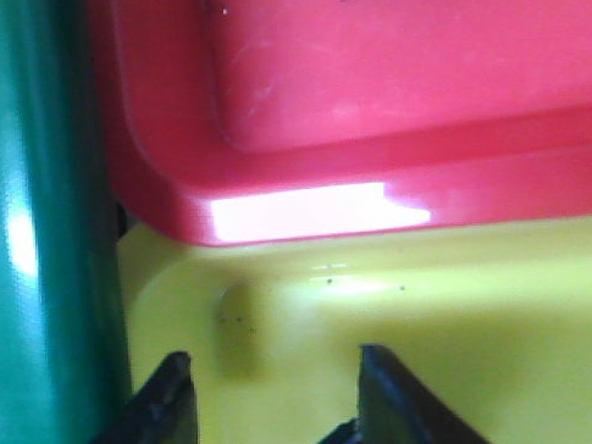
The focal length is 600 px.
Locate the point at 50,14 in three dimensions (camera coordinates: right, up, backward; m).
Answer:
(-0.047, 0.040, -0.115)

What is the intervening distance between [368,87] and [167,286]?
0.242 feet

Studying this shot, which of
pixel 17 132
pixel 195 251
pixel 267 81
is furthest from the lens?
pixel 267 81

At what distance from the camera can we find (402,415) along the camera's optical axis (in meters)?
0.09

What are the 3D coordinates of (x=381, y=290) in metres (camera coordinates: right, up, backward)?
(0.023, -0.019, -0.162)

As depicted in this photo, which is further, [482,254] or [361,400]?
[482,254]

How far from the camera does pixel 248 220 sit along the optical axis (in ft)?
0.46

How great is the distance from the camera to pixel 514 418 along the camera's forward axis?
0.505 ft

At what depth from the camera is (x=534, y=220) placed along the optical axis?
0.12 meters

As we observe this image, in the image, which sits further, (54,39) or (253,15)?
(253,15)

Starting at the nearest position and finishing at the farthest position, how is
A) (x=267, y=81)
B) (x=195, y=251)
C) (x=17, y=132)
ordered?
(x=17, y=132) → (x=195, y=251) → (x=267, y=81)

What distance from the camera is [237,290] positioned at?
173mm

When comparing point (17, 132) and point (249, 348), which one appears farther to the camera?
point (249, 348)

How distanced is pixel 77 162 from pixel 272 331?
79 millimetres

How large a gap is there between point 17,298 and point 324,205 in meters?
0.07

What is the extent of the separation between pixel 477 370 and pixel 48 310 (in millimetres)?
105

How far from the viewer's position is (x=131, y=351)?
0.471ft

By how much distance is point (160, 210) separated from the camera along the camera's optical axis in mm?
145

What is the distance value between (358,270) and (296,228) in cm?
3.3

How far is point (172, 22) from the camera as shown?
0.16 meters

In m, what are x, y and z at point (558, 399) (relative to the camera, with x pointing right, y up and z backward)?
(0.064, -0.044, -0.151)

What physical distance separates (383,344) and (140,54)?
0.320 ft

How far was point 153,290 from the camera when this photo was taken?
0.493 feet
